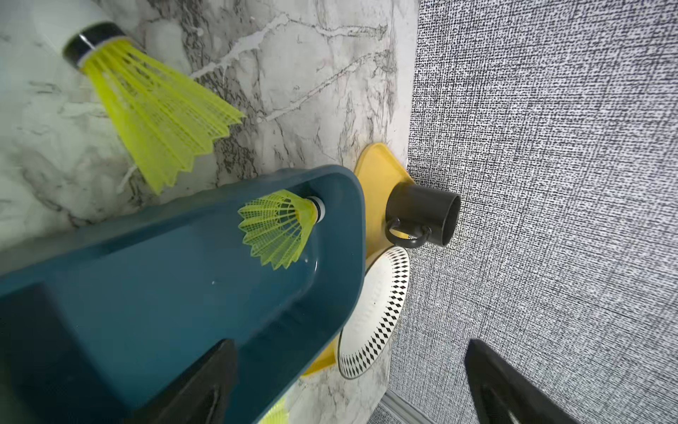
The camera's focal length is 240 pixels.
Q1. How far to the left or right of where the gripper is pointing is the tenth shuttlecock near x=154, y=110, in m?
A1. left by 0.090 m

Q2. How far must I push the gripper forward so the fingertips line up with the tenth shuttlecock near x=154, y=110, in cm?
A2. around 5.8 cm

